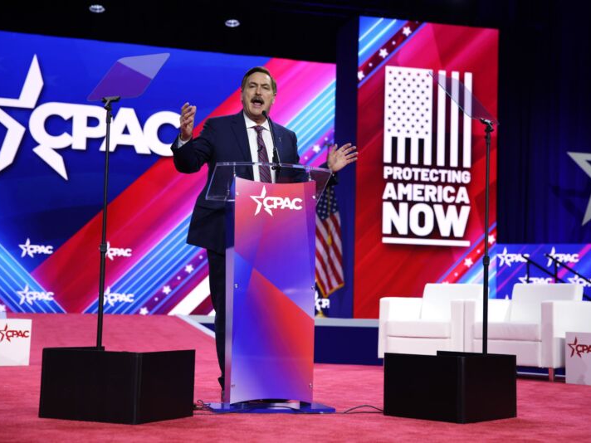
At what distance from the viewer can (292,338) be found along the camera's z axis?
10.4ft

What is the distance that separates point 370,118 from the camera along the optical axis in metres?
8.93

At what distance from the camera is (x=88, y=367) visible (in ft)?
9.39

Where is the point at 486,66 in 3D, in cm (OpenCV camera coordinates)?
(223, -181, 934)

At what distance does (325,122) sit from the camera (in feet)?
33.4

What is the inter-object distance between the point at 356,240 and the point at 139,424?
6.24m

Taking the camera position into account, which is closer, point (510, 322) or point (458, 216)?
point (510, 322)

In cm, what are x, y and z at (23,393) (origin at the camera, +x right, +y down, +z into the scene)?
(-130, 83, 387)

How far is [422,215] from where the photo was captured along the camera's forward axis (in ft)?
29.4

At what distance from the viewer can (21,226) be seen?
935 cm

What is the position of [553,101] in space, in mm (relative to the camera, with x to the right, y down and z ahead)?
(3296, -1534, 10209)

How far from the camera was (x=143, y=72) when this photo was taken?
3316 mm

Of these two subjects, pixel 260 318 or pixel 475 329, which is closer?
pixel 260 318

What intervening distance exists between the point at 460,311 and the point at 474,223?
2.55 meters

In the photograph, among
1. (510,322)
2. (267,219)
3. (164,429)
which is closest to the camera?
(164,429)

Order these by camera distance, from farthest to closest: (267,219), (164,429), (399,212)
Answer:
(399,212)
(267,219)
(164,429)

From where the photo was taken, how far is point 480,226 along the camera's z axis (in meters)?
9.09

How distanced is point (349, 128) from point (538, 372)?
3524mm

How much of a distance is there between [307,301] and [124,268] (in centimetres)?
674

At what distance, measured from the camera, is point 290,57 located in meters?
10.2

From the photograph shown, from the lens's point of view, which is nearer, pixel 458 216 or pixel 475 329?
pixel 475 329

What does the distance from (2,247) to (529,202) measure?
20.8 feet

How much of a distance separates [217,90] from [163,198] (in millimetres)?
1503
